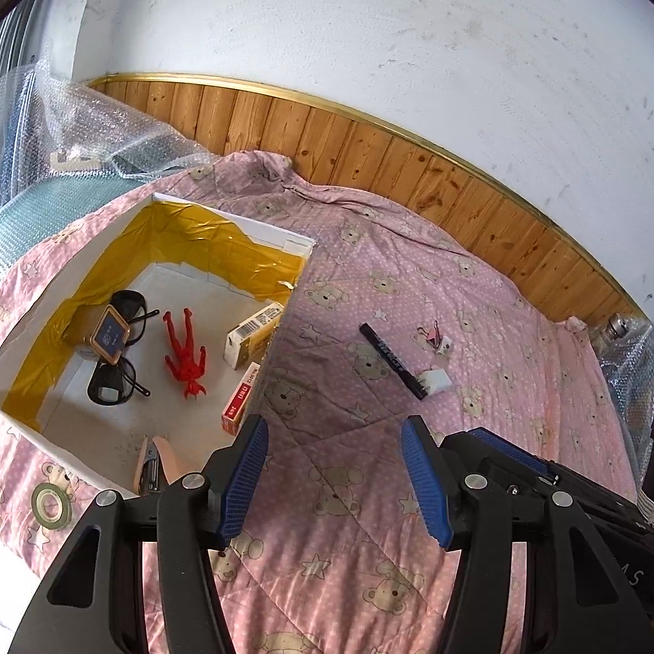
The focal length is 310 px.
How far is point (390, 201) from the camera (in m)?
0.628
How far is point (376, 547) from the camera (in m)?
0.265
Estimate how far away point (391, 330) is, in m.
0.471
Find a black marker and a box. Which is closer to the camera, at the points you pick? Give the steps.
Black marker: at (365, 330), depth ≈ 44.0 cm
Box: at (181, 253), depth ≈ 37.0 cm
Compare the depths: 37.0 < 44.0
Closer to the camera: box
